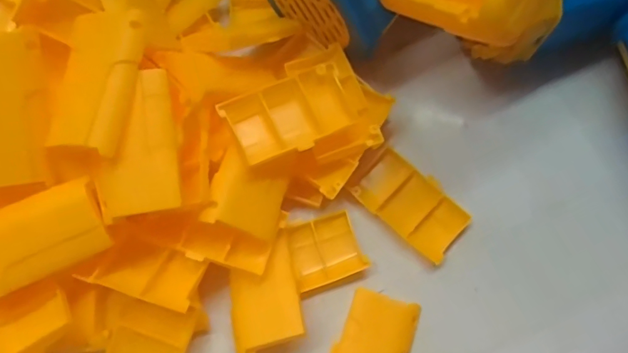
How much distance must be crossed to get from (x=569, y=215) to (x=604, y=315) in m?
0.056

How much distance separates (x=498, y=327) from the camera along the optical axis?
0.254 meters

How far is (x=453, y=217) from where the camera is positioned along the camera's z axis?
26.6cm

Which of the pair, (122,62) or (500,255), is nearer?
(122,62)

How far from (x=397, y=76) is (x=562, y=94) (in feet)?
0.341

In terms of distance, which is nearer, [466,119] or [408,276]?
[408,276]

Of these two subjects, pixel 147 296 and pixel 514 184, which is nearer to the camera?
pixel 147 296

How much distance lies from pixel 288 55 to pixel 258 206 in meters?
0.107

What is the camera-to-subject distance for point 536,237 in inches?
10.65

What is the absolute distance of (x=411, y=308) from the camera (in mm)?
253

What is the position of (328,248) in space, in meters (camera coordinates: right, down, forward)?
(0.008, 0.039, 0.259)

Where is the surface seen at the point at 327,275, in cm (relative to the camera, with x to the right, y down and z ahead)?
(0.7, 5.3, 25.4)

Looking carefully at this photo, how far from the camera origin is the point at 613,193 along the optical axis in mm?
277

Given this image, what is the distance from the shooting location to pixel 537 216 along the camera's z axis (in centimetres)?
27.5

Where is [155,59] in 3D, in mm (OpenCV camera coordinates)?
(-77, -56, 231)

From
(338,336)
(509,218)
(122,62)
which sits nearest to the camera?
(122,62)

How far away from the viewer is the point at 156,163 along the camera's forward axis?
0.206 metres

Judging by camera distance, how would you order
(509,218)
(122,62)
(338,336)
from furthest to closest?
(509,218) > (338,336) > (122,62)

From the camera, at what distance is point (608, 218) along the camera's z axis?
27.3cm

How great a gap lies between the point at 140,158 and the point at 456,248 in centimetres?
17.2

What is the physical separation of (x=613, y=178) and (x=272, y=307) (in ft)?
0.692

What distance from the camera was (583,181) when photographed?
0.279 metres

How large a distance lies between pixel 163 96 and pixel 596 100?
0.254 meters
